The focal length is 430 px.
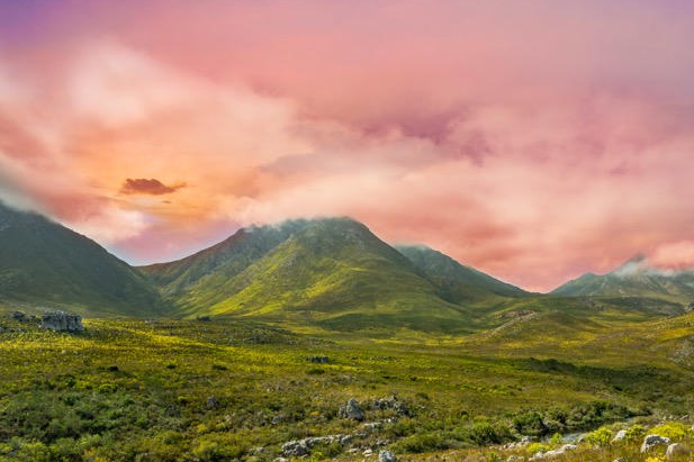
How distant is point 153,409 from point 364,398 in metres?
20.2

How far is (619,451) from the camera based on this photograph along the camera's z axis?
51.7 ft

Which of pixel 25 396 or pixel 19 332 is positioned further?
pixel 19 332

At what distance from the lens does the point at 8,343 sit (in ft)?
231

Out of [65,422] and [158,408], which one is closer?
[65,422]

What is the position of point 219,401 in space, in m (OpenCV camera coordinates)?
(-12.23, 17.62, 43.11)

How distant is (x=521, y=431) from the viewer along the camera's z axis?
36218mm

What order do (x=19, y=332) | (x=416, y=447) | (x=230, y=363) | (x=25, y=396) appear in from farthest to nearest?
(x=19, y=332), (x=230, y=363), (x=25, y=396), (x=416, y=447)

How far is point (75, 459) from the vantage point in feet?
89.3

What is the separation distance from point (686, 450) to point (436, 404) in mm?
36272

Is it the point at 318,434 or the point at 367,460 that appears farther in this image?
the point at 318,434

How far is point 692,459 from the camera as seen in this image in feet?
35.0

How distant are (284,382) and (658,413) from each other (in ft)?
151

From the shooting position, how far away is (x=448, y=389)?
57.1 meters

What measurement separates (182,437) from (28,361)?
36447mm

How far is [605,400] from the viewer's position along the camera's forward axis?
5152cm

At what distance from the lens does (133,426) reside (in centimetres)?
3419

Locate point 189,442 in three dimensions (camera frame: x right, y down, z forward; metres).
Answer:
(-11.00, 15.60, 31.01)

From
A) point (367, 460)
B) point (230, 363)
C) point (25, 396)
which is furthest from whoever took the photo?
point (230, 363)

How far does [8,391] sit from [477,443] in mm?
41138

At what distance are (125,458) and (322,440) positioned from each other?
501 inches

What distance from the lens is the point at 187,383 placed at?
51.0 m

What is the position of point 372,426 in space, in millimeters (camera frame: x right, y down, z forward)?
(2505, 17299, 35476)
